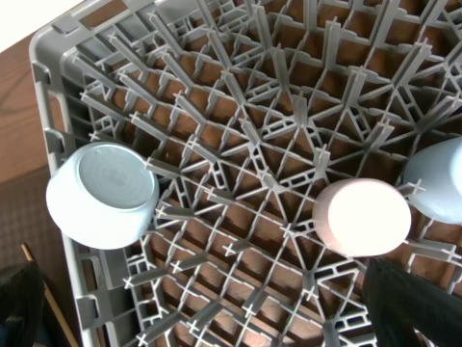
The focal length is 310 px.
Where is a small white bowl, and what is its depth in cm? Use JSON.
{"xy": [103, 189], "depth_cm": 30.0}
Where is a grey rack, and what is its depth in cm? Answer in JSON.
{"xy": [273, 97], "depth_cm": 37.3}
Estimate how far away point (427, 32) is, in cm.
33.2
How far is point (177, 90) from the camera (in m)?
0.42
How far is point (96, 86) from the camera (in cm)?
44.4
